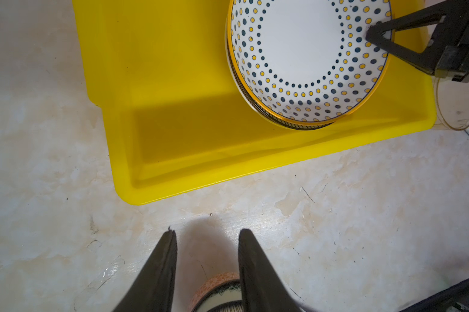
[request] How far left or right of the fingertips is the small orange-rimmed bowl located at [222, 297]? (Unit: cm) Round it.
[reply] 2 centimeters to the right
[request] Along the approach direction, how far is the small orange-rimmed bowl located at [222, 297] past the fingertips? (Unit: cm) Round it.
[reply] ~5 centimeters
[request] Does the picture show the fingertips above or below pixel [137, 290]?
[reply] Above
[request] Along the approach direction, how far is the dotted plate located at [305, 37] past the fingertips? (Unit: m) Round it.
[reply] ~0.22 meters
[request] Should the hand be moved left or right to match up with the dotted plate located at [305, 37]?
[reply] Right
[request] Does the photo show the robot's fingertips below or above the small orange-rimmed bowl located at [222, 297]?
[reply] Above
